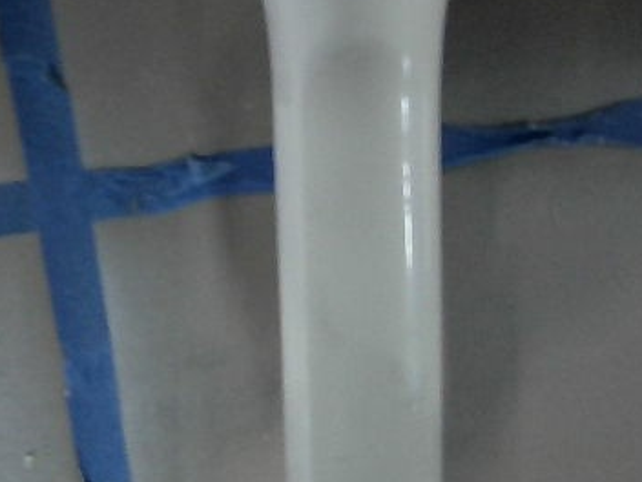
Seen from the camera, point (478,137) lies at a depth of 16.7 cm.
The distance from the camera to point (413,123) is 12.0 cm.
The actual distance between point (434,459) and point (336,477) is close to 1.5 cm.
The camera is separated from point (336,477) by 12.7 cm.
